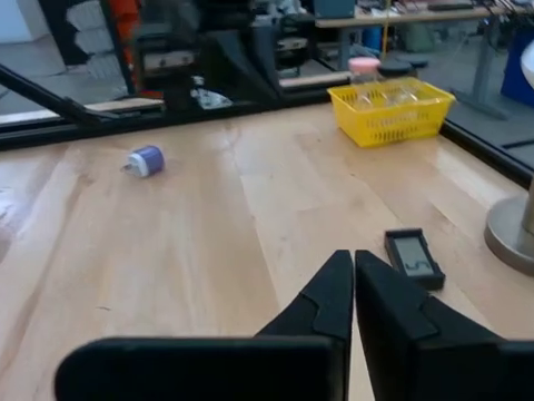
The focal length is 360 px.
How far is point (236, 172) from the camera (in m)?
0.462
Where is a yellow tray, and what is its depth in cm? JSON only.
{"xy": [379, 124], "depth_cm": 49.0}
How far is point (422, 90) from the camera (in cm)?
54.6
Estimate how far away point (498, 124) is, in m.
2.609
